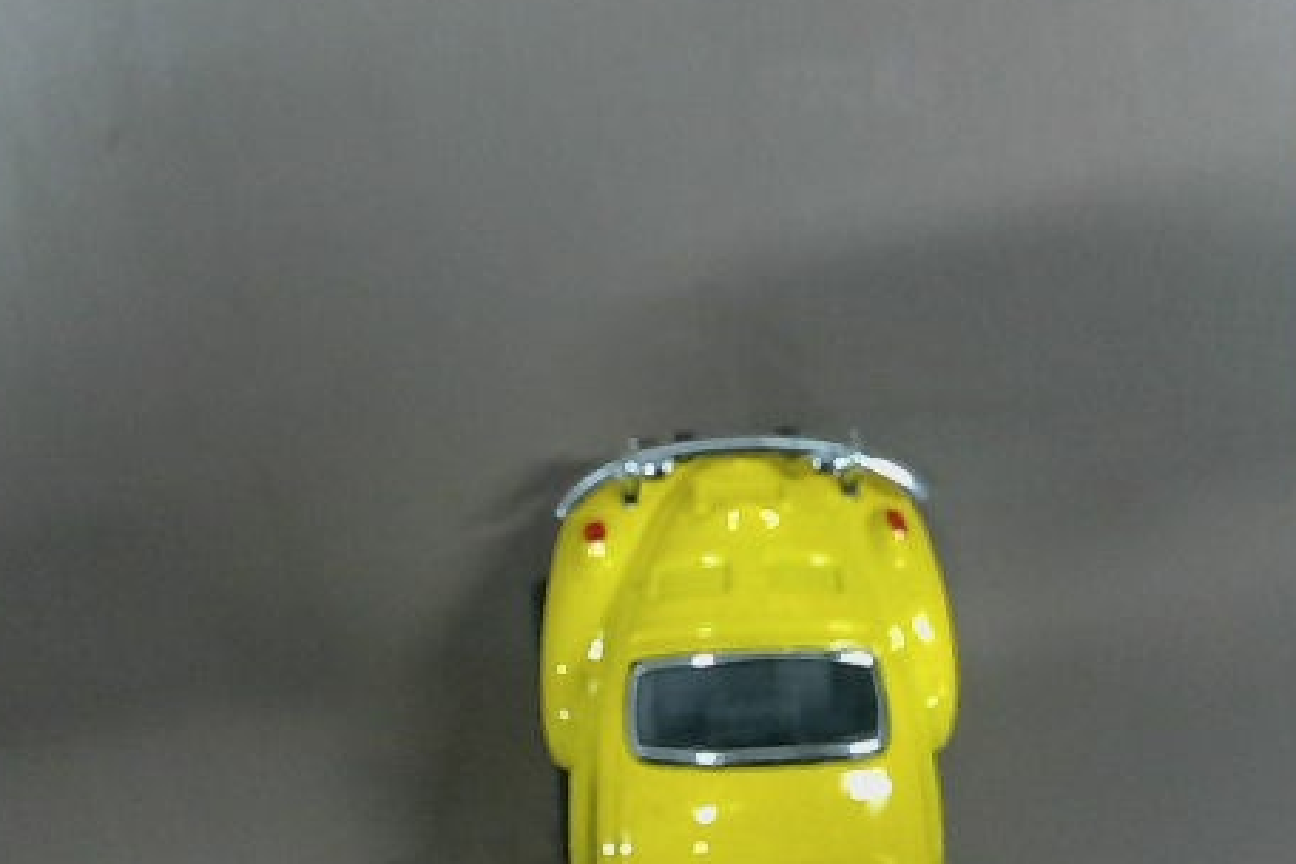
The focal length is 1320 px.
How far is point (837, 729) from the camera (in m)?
0.136
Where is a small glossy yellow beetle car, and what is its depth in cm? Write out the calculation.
Position in the image: (746, 623)
Endpoints: (569, 798), (939, 798)
Size in the image = 939 - 569 = 370 px
Real size: about 3.9 cm
Distance = focal length * real size / size in the image = 1320 * 3.9 / 370 = 13.9 cm
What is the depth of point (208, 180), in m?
0.149
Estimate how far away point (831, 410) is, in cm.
15.9
